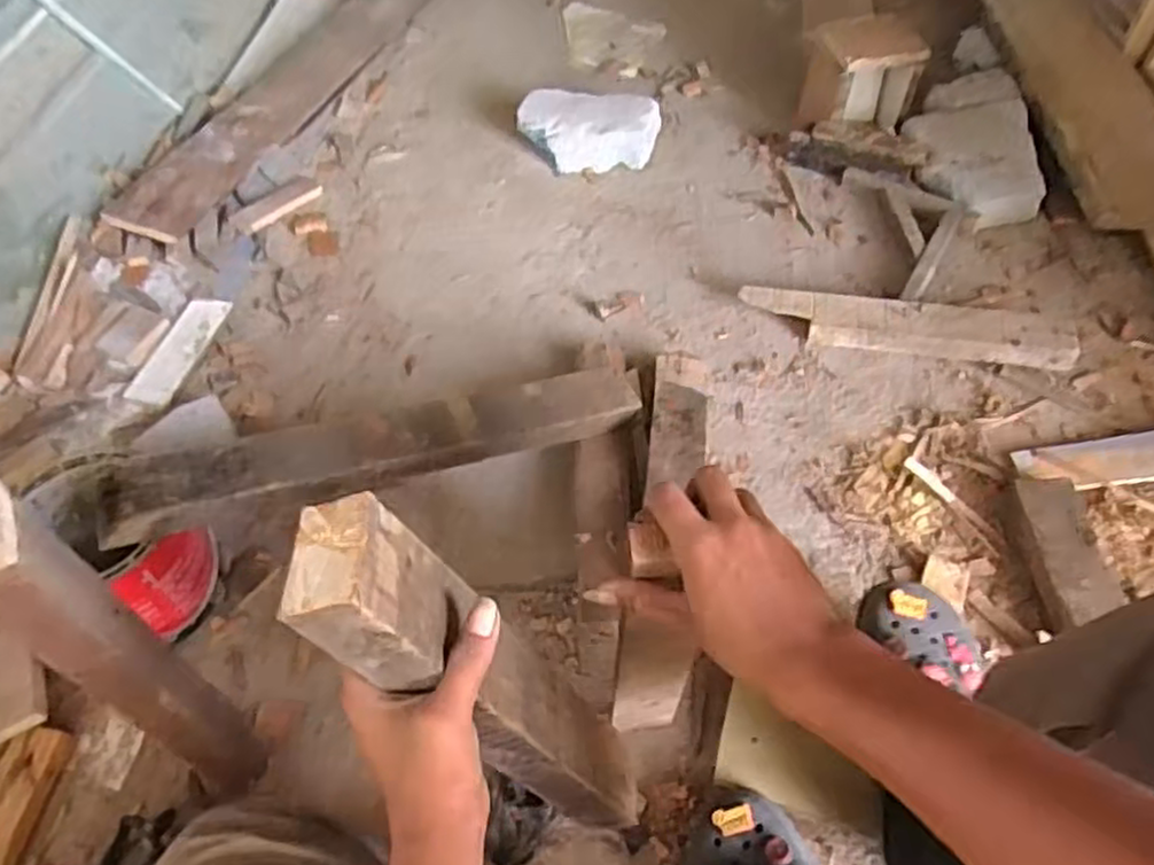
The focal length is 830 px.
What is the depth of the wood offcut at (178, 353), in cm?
106.2
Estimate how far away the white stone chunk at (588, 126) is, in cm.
125.1
